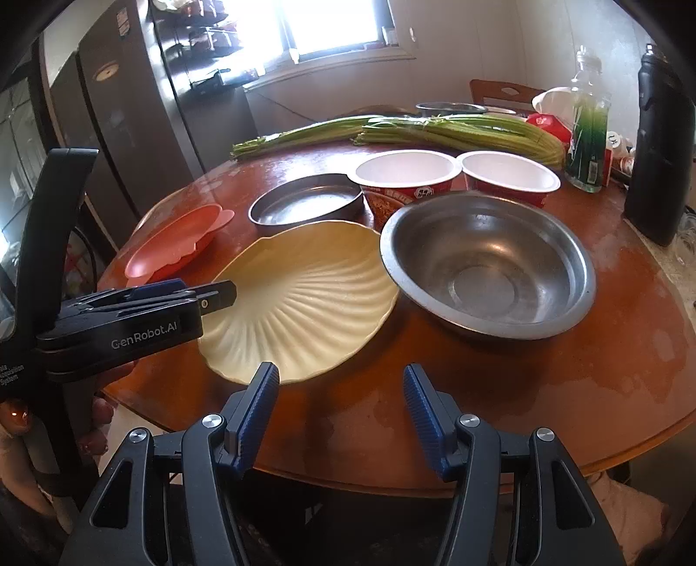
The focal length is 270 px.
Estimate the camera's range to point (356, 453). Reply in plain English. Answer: From the viewpoint of this photo, point (356, 453) is 12.1cm away.
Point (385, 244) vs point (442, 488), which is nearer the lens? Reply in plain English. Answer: Looking at point (385, 244) and point (442, 488), what sits nearer the lens is point (442, 488).
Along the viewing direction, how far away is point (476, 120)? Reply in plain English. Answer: From the lens, point (476, 120) is about 34.3cm away.
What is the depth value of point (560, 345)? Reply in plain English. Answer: Along the camera's viewing axis, point (560, 345) is 13.1cm out.
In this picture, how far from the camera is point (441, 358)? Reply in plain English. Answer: Point (441, 358) is at a depth of 14.9cm.
